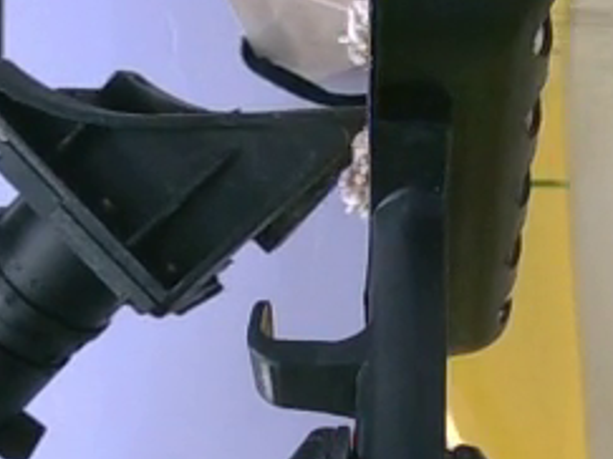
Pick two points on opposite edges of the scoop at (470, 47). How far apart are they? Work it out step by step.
Real span ≈ 2.7 cm
Edges: (374, 47), (551, 47)
Apparent span = 551 - 374 = 177 px
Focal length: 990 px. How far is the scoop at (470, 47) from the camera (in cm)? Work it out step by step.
Distance = focal length × real span / apparent span = 990 × 2.7 / 177 = 15.1 cm
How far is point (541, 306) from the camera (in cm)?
33.4
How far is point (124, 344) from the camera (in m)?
0.79
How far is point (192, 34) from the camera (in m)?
0.80
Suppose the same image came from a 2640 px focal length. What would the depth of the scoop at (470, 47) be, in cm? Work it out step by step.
Distance = focal length × real span / apparent span = 2640 × 2.7 / 177 = 40.3 cm
